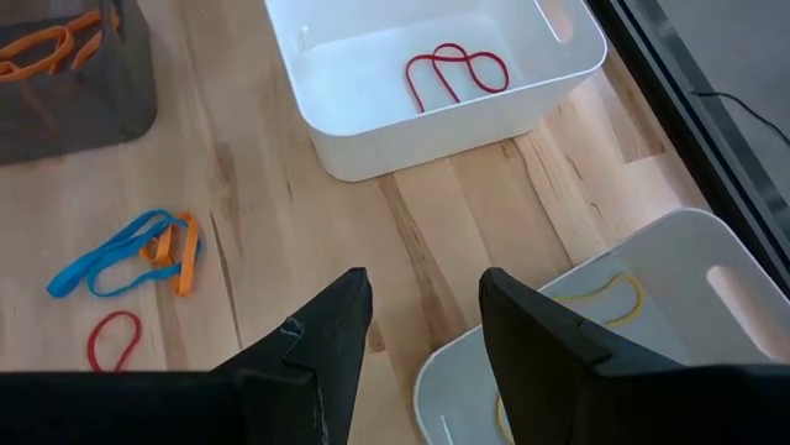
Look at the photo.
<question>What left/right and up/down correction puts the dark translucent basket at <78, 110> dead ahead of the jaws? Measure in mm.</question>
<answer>left 205 mm / up 33 mm</answer>
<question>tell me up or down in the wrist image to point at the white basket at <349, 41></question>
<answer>up</answer>
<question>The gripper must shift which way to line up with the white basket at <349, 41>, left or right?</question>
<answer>left</answer>
